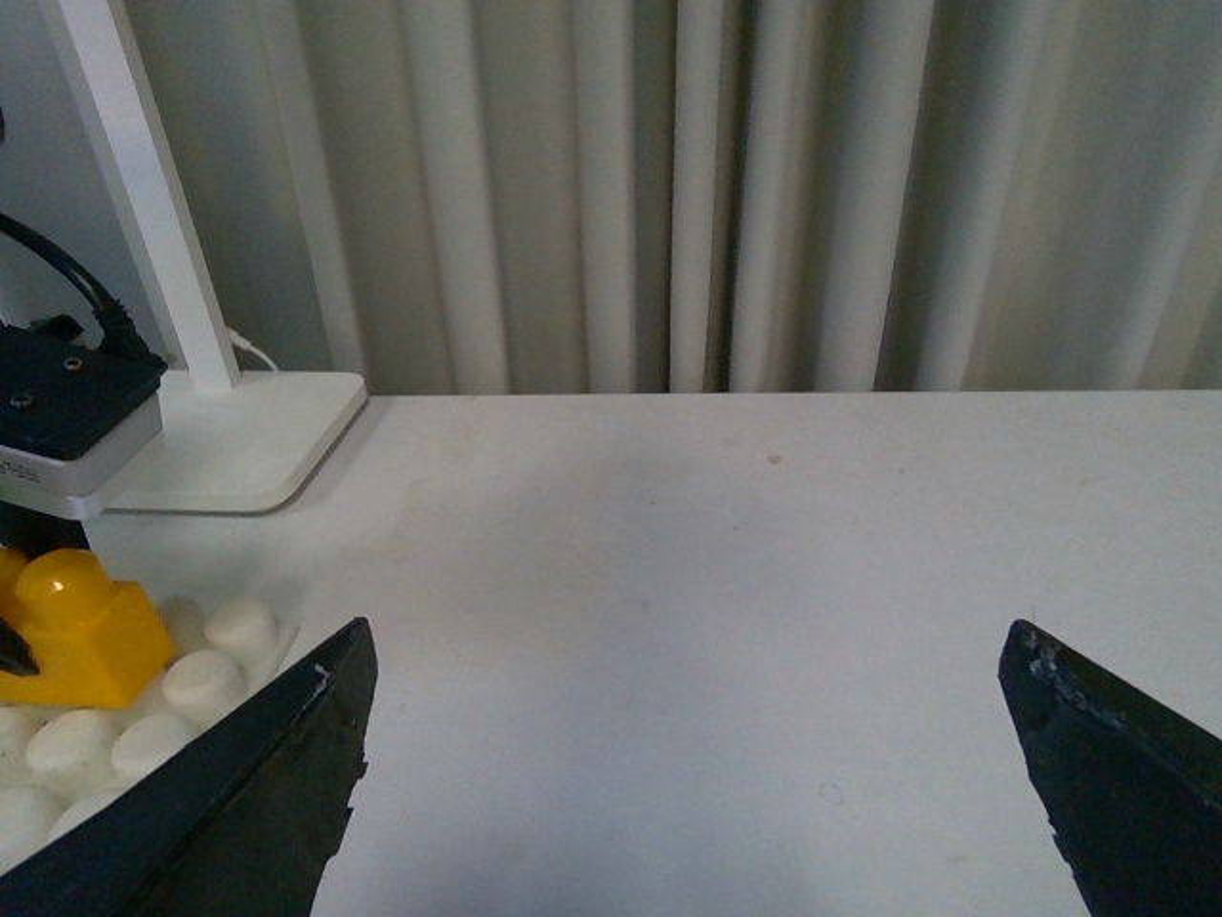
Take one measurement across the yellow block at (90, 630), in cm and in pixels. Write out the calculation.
Physical size ≈ 5.7 cm
Opposite edges: (84, 708), (96, 556)
Apparent size = √((96 - 84)² + (708 - 556)²) = 152 px
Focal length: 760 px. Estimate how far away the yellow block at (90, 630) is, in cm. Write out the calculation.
Distance = focal length · physical size / apparent size = 760 · 5.7 / 152 = 28.5 cm
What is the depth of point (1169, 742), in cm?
7.4
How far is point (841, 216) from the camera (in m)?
0.517
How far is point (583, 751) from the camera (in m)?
0.295
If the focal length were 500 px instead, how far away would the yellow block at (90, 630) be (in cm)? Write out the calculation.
Distance = focal length · physical size / apparent size = 500 · 5.7 / 152 = 18.8 cm
